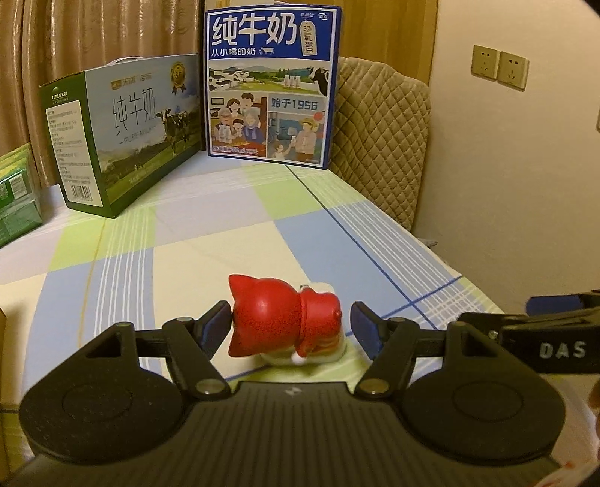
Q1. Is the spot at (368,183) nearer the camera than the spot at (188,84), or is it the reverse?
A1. The spot at (188,84)

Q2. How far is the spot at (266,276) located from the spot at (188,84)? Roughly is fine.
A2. 39 cm

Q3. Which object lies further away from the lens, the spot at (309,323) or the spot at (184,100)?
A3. The spot at (184,100)

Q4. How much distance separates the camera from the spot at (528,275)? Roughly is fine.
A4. 55 cm

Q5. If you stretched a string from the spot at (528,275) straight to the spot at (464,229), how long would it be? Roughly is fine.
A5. 25 cm

